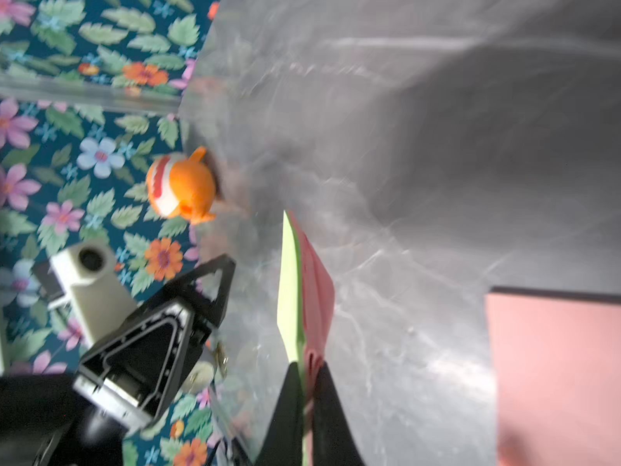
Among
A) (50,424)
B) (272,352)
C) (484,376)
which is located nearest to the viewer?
(484,376)

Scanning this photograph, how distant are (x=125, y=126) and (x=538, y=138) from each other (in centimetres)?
81.2

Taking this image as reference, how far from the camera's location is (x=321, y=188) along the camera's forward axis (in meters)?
0.232

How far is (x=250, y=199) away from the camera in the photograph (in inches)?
13.93

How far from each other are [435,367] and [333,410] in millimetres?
124

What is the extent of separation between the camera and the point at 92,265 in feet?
0.686

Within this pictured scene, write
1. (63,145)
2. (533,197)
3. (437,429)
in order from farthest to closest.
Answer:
1. (63,145)
2. (437,429)
3. (533,197)

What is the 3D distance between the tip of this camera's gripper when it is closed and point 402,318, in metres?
0.108

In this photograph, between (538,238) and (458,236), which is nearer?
(538,238)

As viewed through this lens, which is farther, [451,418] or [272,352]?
[272,352]

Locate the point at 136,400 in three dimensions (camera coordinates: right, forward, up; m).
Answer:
(-0.114, 0.168, -0.101)

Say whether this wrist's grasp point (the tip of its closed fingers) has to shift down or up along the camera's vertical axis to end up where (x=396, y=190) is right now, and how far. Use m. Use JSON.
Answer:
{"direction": "up", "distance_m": 0.074}

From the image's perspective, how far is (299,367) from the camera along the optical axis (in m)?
0.082

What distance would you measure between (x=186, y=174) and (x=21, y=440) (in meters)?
0.360

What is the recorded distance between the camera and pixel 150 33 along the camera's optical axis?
0.434 meters

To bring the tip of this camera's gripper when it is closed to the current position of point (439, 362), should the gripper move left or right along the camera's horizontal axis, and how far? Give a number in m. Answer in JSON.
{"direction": "right", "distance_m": 0.081}

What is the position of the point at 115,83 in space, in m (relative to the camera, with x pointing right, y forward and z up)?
(-0.443, 0.567, 0.317)

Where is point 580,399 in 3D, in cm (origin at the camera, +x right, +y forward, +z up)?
(11.0, 11.2, -6.4)

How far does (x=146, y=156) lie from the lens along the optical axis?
673mm

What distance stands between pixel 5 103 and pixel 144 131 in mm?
252

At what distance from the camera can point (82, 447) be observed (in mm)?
214

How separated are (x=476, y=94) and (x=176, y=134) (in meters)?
0.768

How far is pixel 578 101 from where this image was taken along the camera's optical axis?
0.104 meters

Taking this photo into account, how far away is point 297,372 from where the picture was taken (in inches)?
3.21

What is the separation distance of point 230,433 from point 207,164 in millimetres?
547

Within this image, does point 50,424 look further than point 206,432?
No

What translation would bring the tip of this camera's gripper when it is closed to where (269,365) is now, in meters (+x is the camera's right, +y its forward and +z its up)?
(-0.055, 0.275, -0.126)
